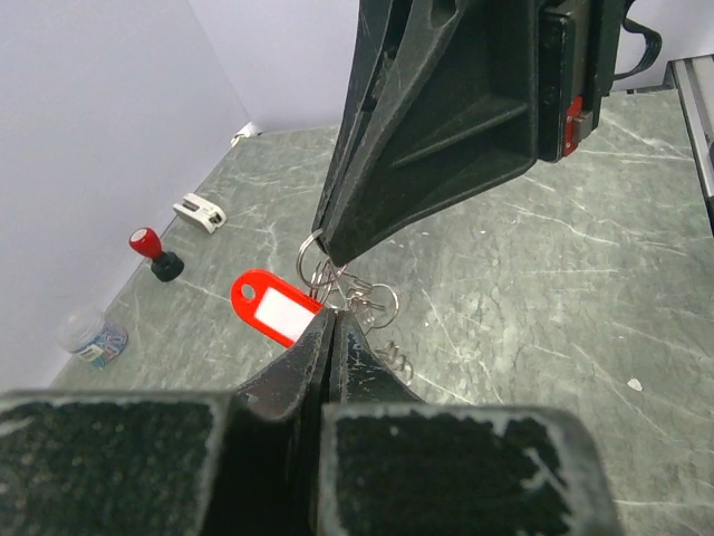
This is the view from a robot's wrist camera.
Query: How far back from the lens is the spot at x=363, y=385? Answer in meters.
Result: Depth: 0.086 m.
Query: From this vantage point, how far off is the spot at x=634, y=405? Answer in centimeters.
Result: Roughly 33.1 cm from the viewpoint.
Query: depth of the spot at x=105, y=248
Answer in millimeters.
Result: The spot at x=105, y=248 sits about 633 mm away.
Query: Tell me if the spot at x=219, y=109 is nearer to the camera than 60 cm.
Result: No
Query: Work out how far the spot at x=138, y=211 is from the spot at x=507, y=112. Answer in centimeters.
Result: I'd say 66.9 cm.
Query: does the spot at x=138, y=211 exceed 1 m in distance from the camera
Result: No
